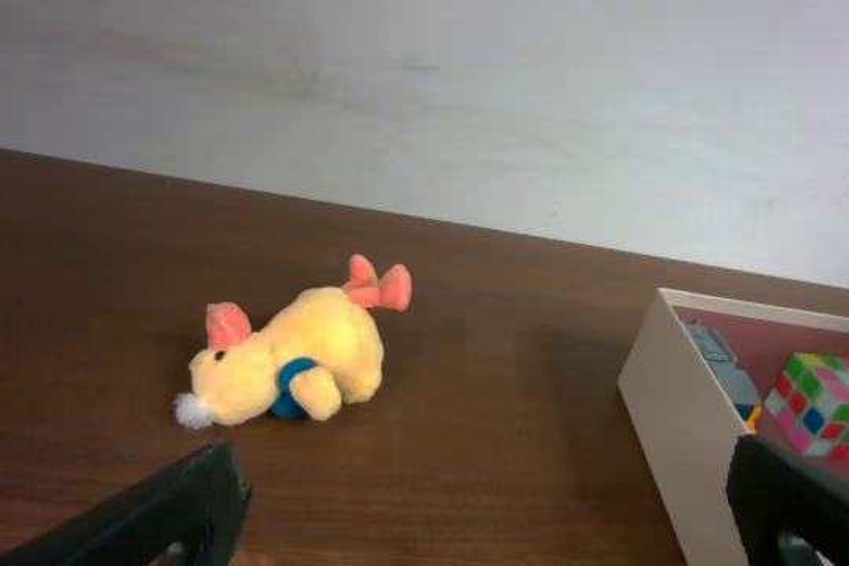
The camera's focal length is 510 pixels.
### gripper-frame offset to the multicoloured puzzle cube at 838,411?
The gripper should go 24.5 centimetres to the right, 16.6 centimetres down and 21.2 centimetres forward.

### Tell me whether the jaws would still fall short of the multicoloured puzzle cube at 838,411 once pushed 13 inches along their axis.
Nope

